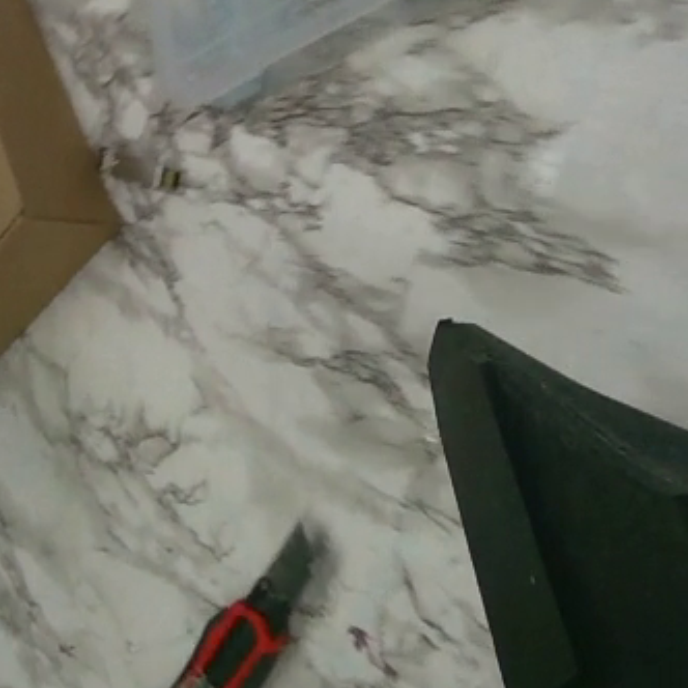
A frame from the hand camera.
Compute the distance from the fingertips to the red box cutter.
243 millimeters

